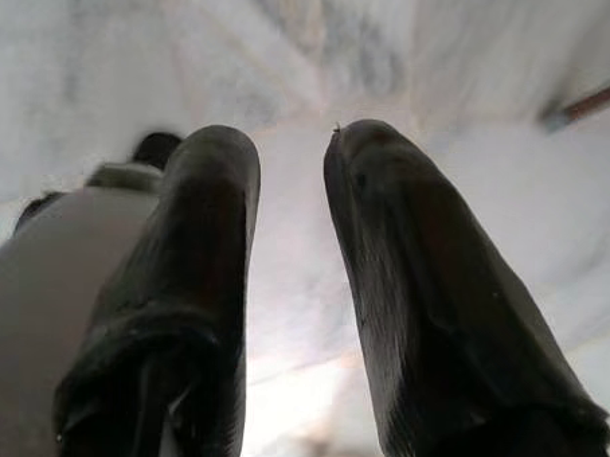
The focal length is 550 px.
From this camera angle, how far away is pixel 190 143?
0.09m

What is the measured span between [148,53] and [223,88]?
88 mm

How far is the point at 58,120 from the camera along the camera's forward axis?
1.863 feet

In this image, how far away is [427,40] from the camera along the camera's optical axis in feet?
2.02

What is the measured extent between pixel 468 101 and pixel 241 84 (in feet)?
0.86

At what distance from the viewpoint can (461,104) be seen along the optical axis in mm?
634

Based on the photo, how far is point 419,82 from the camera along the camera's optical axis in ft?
2.04

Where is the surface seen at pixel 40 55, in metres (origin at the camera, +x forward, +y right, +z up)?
(0.557, -0.281, 0.183)

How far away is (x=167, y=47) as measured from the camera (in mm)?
572

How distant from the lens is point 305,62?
1.960ft

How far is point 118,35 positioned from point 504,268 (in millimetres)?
580

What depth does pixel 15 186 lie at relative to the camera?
55.5 centimetres

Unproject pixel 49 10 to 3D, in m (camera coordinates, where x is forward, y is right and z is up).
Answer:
(0.551, -0.271, 0.230)

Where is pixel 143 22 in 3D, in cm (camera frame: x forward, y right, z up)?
(56.5, -17.4, 22.0)

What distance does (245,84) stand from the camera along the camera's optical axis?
59.0cm

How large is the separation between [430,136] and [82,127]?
0.39 m
